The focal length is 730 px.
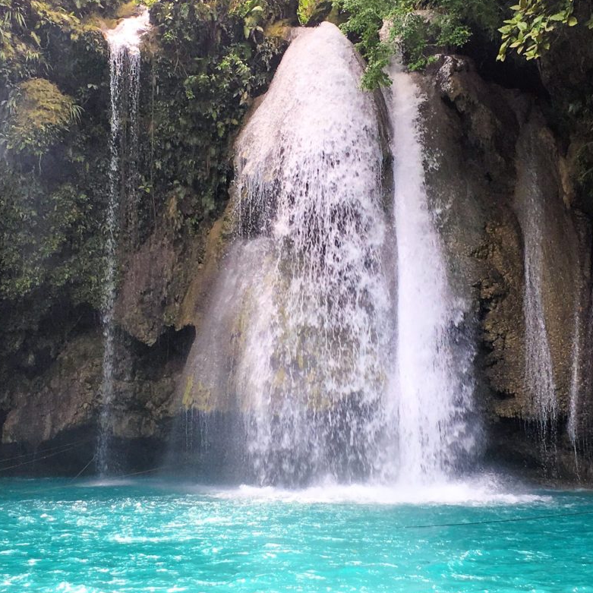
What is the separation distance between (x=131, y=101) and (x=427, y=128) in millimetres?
5226

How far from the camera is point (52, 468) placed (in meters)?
12.9

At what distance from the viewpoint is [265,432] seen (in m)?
10.7

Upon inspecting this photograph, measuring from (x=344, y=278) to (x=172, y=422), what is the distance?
12.4 ft

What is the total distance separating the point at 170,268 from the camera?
41.9ft

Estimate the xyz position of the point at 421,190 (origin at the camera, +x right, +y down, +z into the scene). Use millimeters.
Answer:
(2082, -1777, 12141)

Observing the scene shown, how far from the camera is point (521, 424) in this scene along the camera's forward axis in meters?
11.0

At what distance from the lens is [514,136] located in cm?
1267

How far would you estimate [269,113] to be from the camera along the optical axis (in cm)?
1301

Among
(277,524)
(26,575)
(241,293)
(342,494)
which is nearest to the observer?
(26,575)

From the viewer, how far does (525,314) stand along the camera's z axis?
11.3 metres

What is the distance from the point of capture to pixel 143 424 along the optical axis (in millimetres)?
12413

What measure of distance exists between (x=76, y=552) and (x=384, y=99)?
944 cm

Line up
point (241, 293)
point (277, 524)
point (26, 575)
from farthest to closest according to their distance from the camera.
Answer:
point (241, 293) → point (277, 524) → point (26, 575)

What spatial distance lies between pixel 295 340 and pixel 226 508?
2.98 meters

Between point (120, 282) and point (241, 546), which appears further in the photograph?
point (120, 282)

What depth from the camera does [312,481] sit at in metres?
10.4

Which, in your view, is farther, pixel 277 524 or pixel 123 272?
pixel 123 272

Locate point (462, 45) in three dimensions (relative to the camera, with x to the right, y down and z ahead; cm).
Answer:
(286, -434, 1251)

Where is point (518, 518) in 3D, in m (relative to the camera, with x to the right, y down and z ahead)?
(2.46, 2.45, 8.09)

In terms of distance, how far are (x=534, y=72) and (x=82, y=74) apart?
26.3 feet

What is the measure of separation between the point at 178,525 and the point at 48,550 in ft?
4.94
